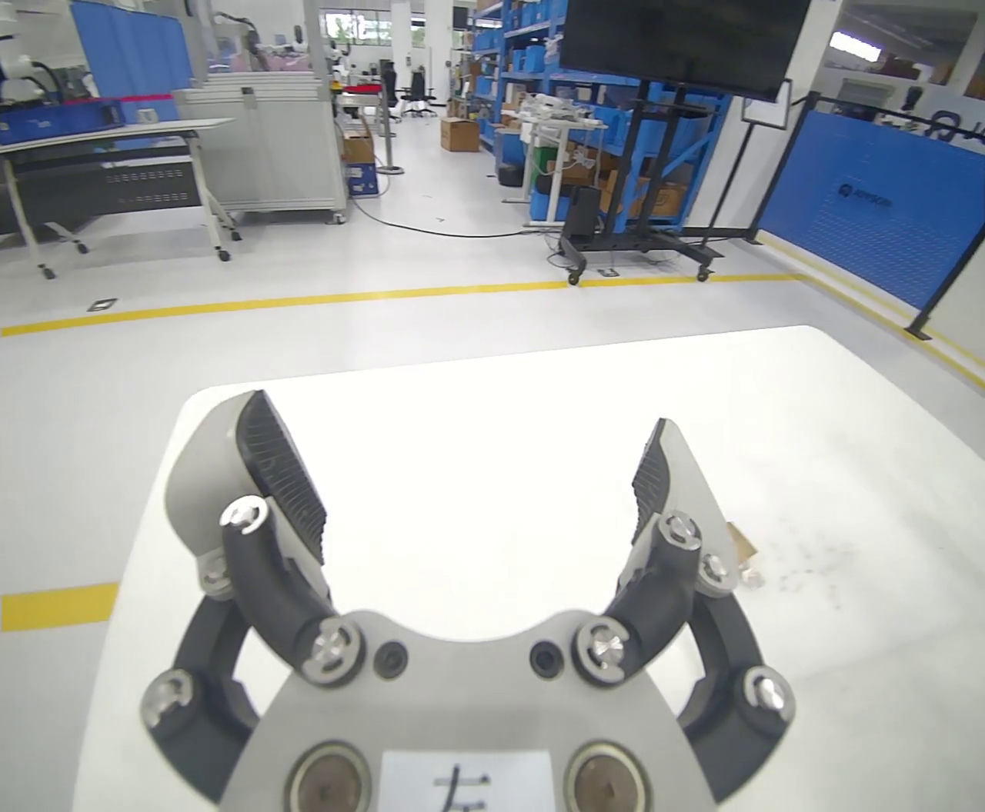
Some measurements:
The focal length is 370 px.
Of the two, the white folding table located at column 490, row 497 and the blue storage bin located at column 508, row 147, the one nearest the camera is the white folding table.
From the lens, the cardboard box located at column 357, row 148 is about 307.5 centimeters away.
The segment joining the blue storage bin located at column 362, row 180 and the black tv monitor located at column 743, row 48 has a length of 286.7 centimeters.
